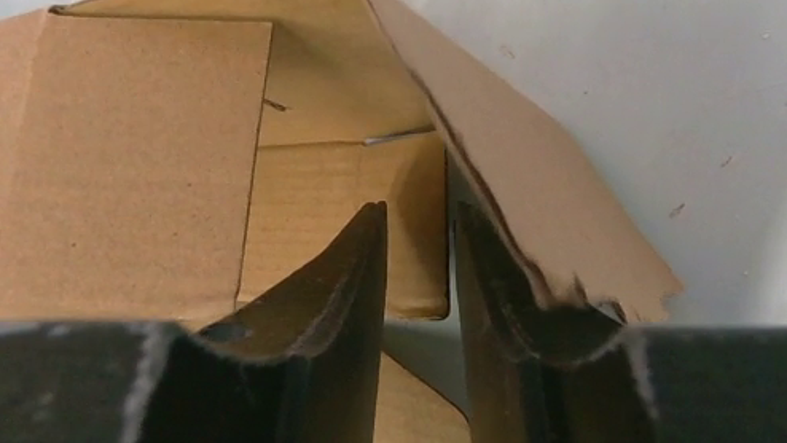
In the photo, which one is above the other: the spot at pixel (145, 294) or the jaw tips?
the jaw tips

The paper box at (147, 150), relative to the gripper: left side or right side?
left

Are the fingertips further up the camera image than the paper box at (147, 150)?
no

